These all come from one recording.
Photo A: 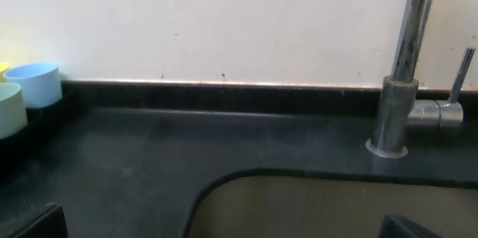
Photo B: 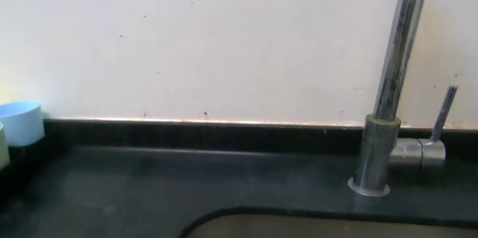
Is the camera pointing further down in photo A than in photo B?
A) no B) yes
B
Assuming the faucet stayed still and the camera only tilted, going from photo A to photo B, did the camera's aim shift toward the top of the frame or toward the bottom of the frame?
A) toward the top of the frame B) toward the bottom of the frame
A
